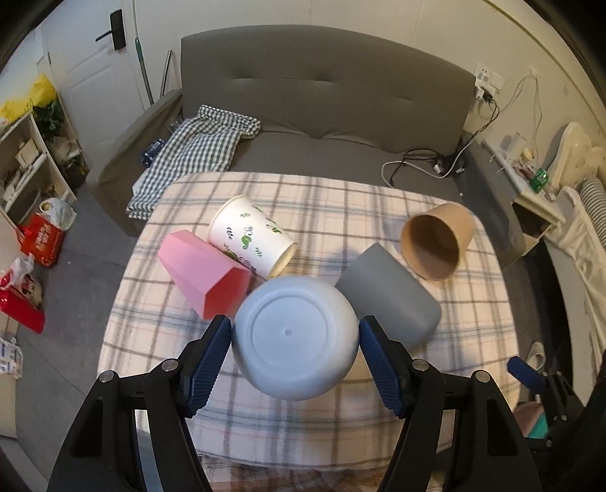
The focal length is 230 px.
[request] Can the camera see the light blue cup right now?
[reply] Yes
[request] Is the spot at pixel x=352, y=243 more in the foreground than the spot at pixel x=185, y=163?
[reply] Yes
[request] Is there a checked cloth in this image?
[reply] Yes
